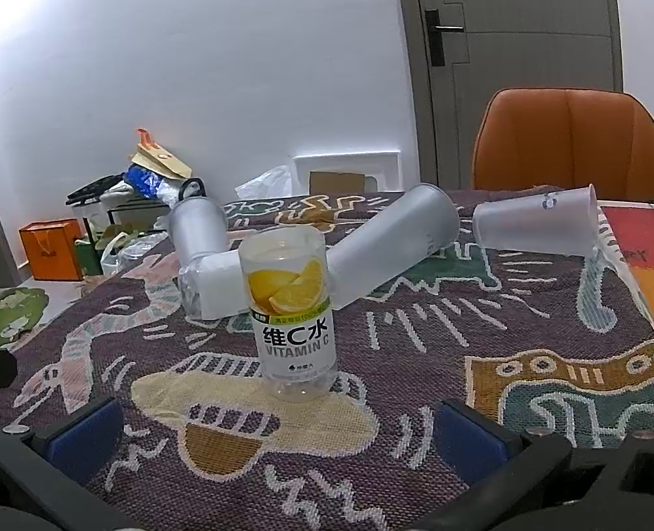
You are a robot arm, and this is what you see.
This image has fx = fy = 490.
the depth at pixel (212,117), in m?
2.037
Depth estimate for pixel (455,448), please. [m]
0.115
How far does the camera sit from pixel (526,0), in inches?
60.4
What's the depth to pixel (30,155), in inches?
91.4
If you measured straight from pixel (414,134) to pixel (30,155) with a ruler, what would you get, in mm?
2035
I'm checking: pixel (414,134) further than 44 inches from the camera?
Yes.
